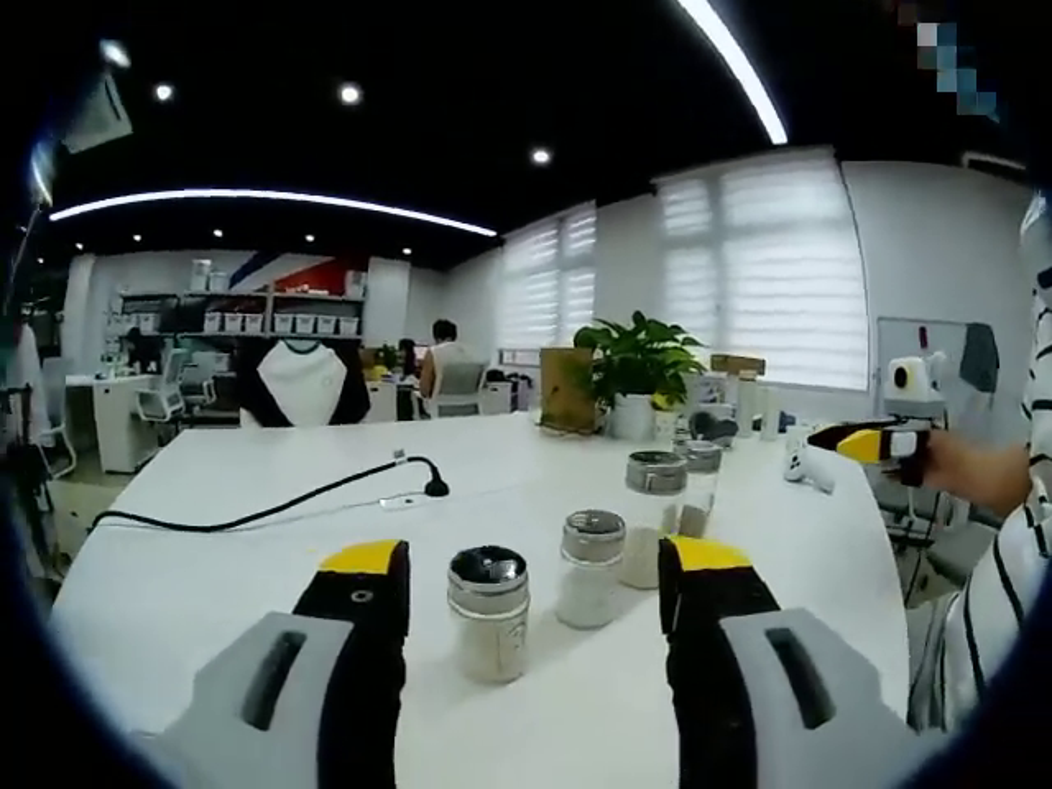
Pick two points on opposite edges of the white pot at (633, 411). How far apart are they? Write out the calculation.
Physical size ≈ 11.5 cm
Edge pixels: (612, 418), (653, 418)
Size in the image = 653 - 612 = 41 px
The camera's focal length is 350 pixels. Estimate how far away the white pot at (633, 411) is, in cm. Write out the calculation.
Depth = focal length · physical size / size in the image = 350 · 11.5 / 41 = 98.2 cm
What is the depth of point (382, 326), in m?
4.662
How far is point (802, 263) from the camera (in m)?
1.726
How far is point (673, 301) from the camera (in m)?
2.548
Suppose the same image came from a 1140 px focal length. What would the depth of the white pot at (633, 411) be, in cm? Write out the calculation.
Depth = focal length · physical size / size in the image = 1140 · 11.5 / 41 = 319.8 cm
